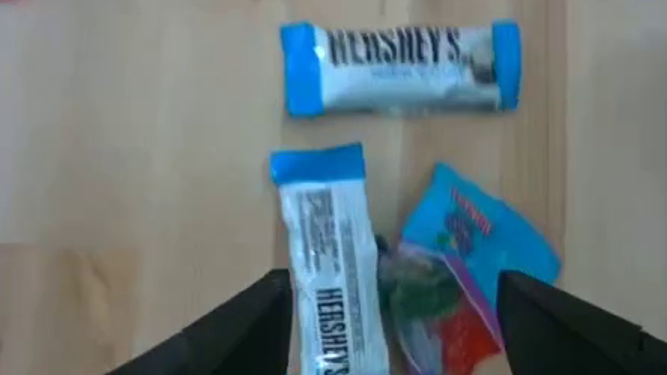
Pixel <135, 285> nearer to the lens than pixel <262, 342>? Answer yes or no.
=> No
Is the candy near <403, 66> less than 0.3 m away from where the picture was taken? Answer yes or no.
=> Yes
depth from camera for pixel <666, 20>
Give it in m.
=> 0.223 m
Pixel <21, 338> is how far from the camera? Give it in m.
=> 0.150 m
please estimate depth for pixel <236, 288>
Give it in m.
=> 0.168 m
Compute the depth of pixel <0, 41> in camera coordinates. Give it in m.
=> 0.153 m
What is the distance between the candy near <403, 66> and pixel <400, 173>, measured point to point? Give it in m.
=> 0.039 m
